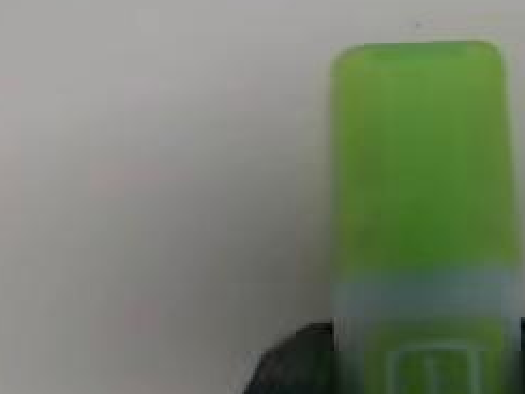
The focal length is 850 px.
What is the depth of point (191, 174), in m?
0.122
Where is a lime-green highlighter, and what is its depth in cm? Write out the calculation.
Position in the image: (429, 251)
Opposite edges: (340, 367), (516, 362)
Span in the image = sqrt((516 - 340)^2 + (367 - 362)^2) = 176 px
Actual span: about 2.1 cm
Depth = focal length * actual span / span in the image = 850 * 2.1 / 176 = 10.1 cm
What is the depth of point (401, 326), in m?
0.102
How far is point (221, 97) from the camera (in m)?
0.125
